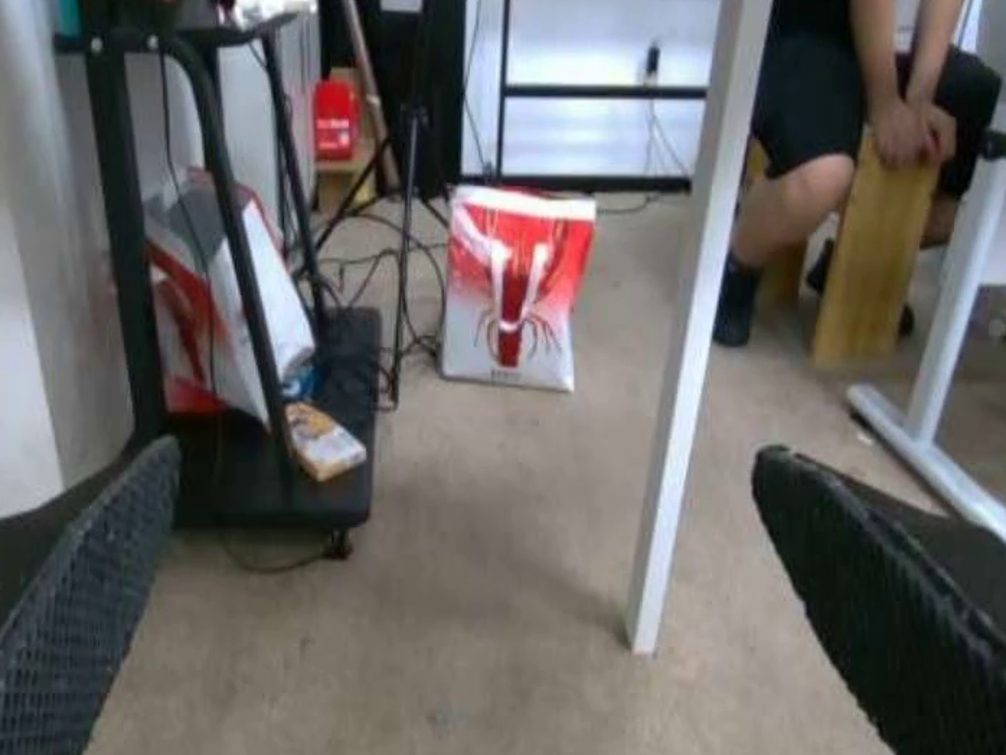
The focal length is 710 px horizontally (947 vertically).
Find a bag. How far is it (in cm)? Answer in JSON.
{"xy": [518, 245], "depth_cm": 142.4}
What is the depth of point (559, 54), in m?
2.711
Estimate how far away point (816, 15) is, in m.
1.507
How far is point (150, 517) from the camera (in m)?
0.105
